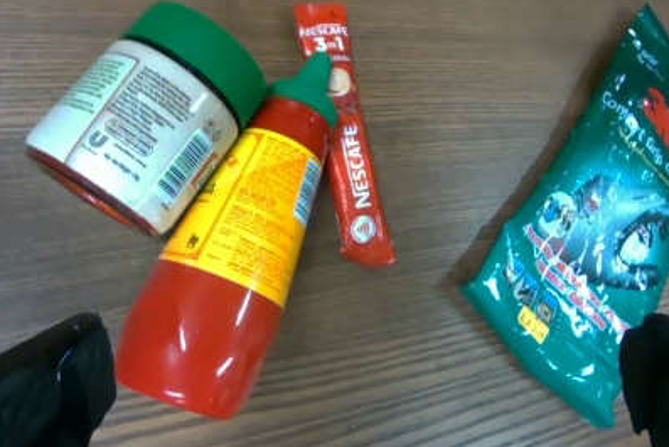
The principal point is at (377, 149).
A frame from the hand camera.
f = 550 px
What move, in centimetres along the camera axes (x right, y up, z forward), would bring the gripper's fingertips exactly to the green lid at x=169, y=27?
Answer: (-8.3, 8.4, 12.8)
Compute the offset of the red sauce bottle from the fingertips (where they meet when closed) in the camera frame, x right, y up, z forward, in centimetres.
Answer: (-6.5, -3.3, 11.5)
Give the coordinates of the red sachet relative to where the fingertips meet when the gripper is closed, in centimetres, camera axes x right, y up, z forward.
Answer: (-3.1, 11.1, 22.1)
